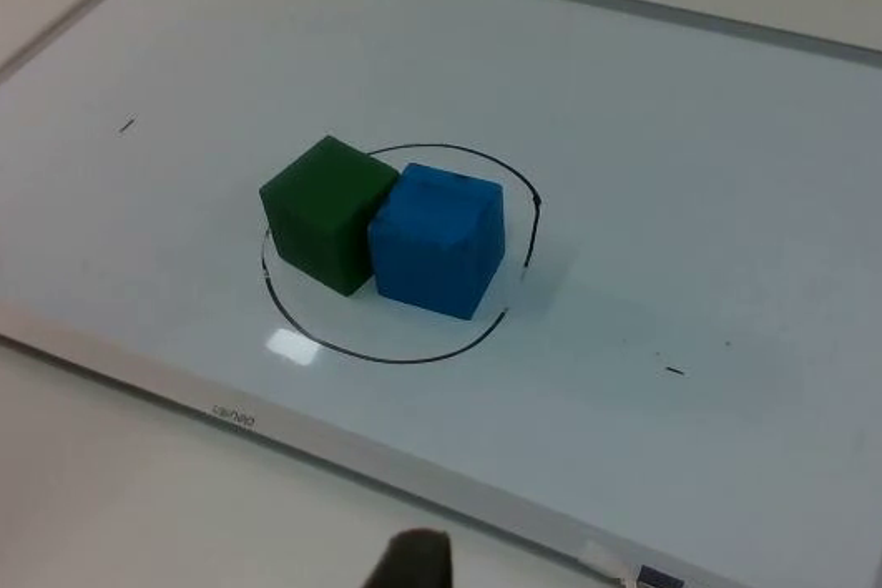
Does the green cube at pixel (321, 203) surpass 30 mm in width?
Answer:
yep
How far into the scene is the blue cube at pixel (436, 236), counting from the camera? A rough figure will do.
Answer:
453 mm
